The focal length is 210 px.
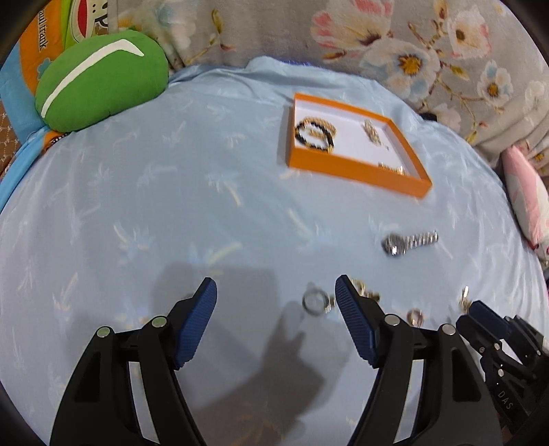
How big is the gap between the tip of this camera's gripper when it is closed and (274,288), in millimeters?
25

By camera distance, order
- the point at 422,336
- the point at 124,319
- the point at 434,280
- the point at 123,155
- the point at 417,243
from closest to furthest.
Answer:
the point at 422,336
the point at 124,319
the point at 434,280
the point at 417,243
the point at 123,155

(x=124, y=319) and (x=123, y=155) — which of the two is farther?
(x=123, y=155)

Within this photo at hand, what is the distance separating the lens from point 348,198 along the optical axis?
0.23m

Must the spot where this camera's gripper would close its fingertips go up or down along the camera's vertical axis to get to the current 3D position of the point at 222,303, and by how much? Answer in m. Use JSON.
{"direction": "down", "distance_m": 0.023}

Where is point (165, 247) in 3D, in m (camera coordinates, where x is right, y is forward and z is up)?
(-0.090, 0.157, -0.021)

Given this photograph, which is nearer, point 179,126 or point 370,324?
point 370,324

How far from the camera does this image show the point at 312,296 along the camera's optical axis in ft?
0.50

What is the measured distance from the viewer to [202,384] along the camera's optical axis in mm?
101

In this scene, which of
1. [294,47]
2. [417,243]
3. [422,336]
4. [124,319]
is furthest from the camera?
[294,47]

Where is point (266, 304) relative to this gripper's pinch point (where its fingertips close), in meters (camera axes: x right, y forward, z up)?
(-0.006, 0.012, -0.024)

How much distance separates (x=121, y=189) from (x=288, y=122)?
0.27 metres

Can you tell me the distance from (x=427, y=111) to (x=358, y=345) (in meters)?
0.68

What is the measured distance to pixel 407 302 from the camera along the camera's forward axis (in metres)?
0.15

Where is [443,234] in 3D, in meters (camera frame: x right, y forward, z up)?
(0.228, 0.217, -0.015)

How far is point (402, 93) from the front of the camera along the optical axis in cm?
41.5

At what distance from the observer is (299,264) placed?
167mm

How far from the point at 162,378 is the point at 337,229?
183mm

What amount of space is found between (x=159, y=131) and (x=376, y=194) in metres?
0.32

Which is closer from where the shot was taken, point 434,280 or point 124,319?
point 124,319

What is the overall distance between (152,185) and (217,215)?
0.284ft

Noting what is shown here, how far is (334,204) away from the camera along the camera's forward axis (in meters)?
0.22

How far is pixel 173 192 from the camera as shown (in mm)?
195

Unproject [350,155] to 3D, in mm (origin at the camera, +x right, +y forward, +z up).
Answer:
(112, 286, 99)

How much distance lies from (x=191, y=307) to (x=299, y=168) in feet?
0.66

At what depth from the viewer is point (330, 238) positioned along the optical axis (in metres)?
0.19

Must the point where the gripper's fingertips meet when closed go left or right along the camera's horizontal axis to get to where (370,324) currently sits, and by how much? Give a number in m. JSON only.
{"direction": "right", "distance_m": 0.038}
